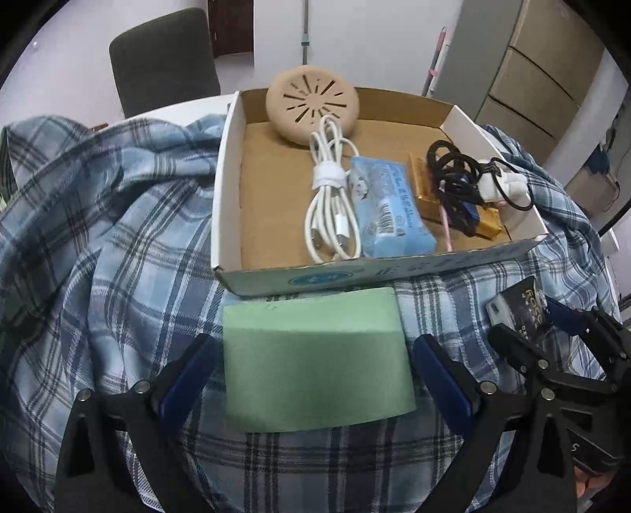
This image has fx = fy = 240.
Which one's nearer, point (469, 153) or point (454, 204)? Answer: point (454, 204)
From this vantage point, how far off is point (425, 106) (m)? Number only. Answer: 0.206
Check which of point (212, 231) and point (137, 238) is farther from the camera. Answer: point (137, 238)
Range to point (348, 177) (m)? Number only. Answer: 0.162
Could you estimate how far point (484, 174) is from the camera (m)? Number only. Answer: 0.151
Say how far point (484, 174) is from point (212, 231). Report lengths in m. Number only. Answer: 0.199
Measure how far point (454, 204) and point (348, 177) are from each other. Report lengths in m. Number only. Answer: 0.080
